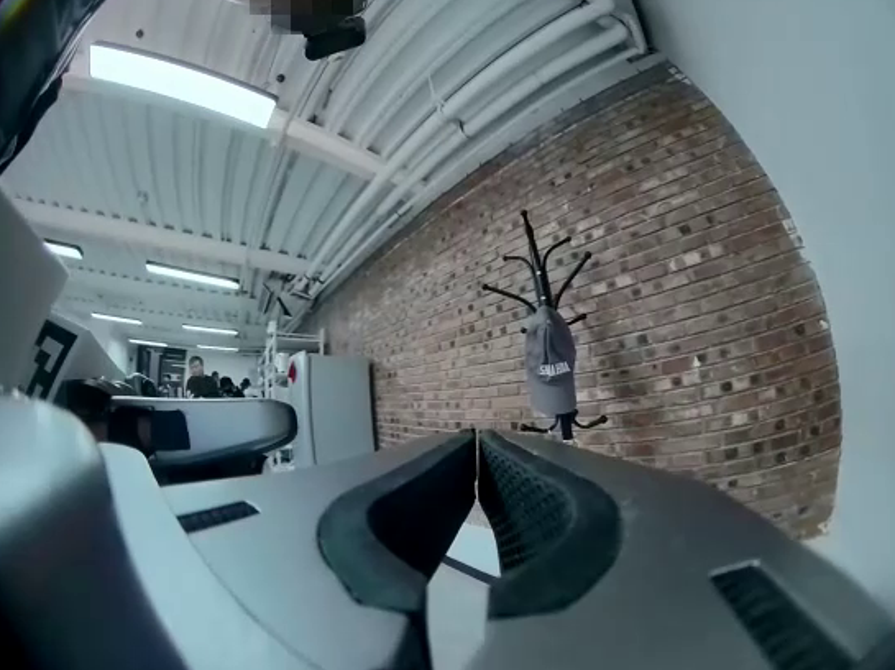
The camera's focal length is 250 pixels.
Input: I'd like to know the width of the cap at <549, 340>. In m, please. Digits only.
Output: 0.125
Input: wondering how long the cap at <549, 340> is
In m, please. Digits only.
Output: 0.287
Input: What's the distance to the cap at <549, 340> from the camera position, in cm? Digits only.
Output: 61.2
